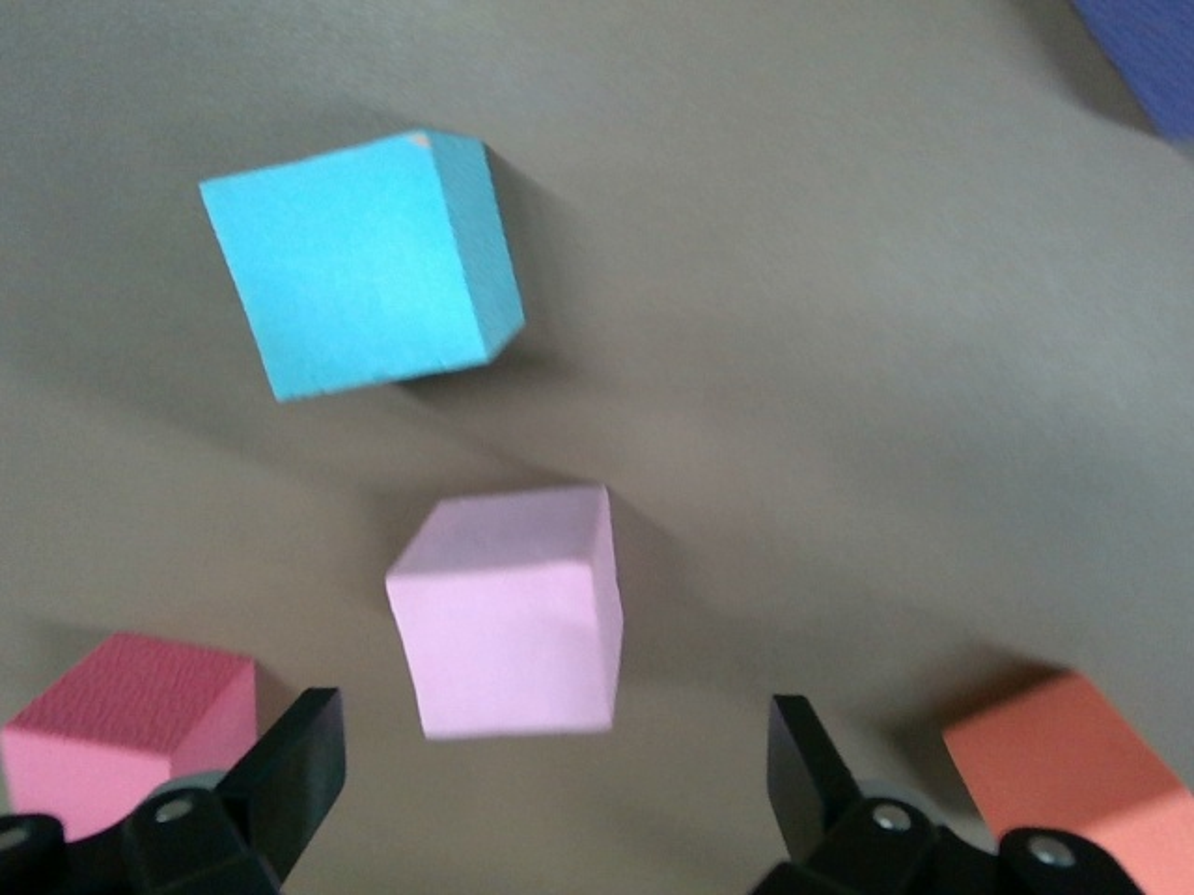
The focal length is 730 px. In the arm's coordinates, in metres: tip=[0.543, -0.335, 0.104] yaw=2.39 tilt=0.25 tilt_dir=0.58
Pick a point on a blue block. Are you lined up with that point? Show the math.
Blue block: at (1146, 36)
Where the gripper would land: (577, 610)
Error right in the image ≈ 0.153 m
Error up in the image ≈ 0.153 m
Image right, in the arm's axes = (cos(yaw), sin(yaw)) = (cos(2.39), sin(2.39)) = (-0.731, 0.683)
Image up, in the arm's axes = (-sin(yaw), cos(yaw)) = (-0.683, -0.731)
Move = error right × image right + error up × image up = 0.153 × (-0.731, 0.683) + 0.153 × (-0.683, -0.731) = (-0.216, -0.007) m
Target = tip + move = (0.543, -0.335) + (-0.216, -0.007) = (0.327, -0.342) m
Length of the move = √((-0.216)² + (-0.007)²) = 0.216 m
Lined up (within 0.02 m)? 0.216 ≥ 0.02, so no
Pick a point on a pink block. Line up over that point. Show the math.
Pink block: at (146, 713)
Where the gripper would land: (577, 610)
Error right in the image ≈ -0.164 m
Error up in the image ≈ -0.060 m
Image right, in the arm's axes = (cos(yaw), sin(yaw)) = (cos(2.39), sin(2.39)) = (-0.731, 0.683)
Image up, in the arm's axes = (-sin(yaw), cos(yaw)) = (-0.683, -0.731)
Move = error right × image right + error up × image up = -0.164 × (-0.731, 0.683) + (-0.060) × (-0.683, -0.731) = (0.161, -0.068) m
Target = tip + move = (0.543, -0.335) + (0.161, -0.068) = (0.704, -0.403) m
Length of the move = √(0.161² + (-0.068)²) = 0.175 m
Lined up before the move (within 0.02 m)? 0.175 ≥ 0.02, so no
